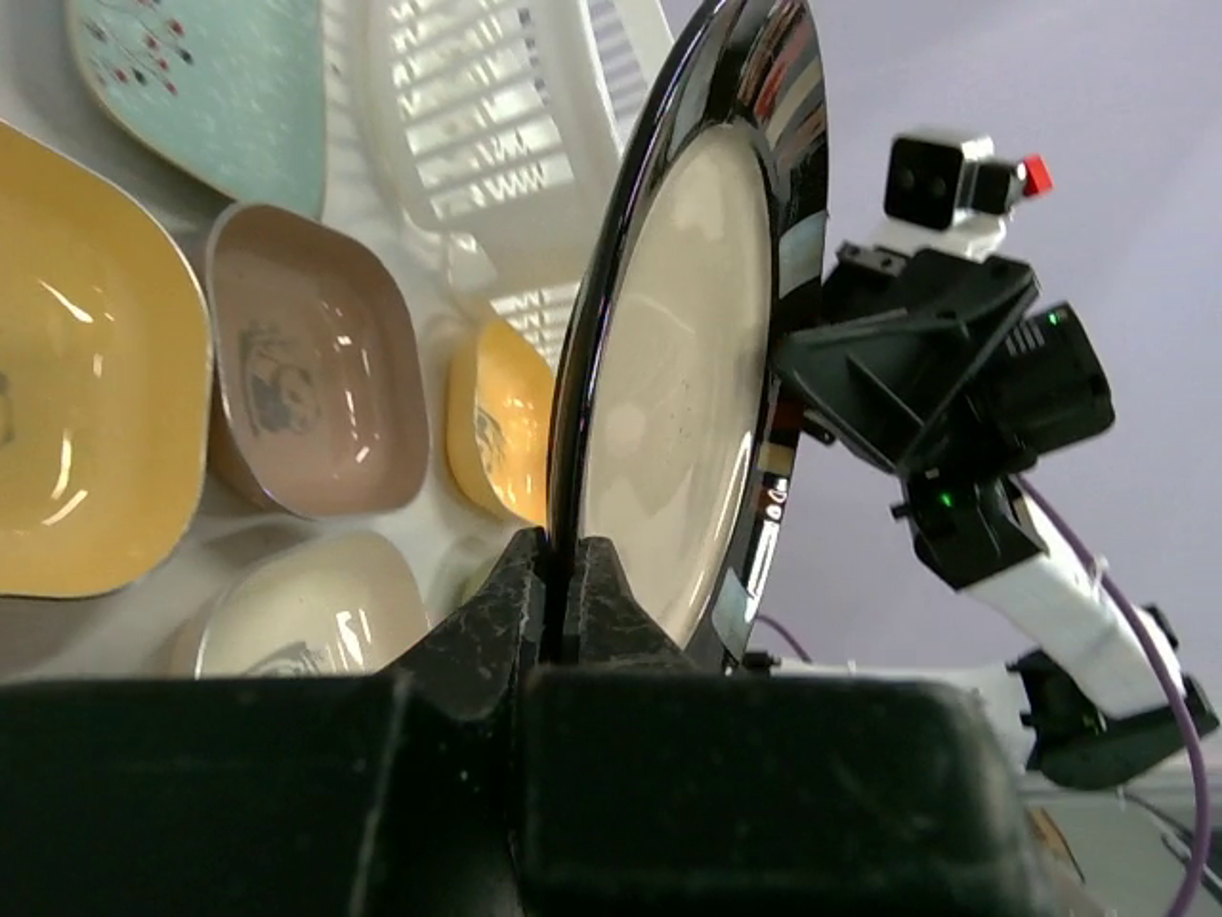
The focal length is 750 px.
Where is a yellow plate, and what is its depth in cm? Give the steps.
Position in the image: (104, 316)
Edges: (105, 182), (105, 591)
Size in the image = 591 - 182 = 409 px
True size ≈ 13.9 cm
Distance from the camera = focal length × true size / size in the image = 750 × 13.9 / 409 = 25.5 cm
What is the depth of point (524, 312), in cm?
53.6
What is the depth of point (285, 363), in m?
0.370
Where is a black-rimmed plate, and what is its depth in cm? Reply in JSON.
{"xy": [676, 425], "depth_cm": 21.9}
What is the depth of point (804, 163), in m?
0.231
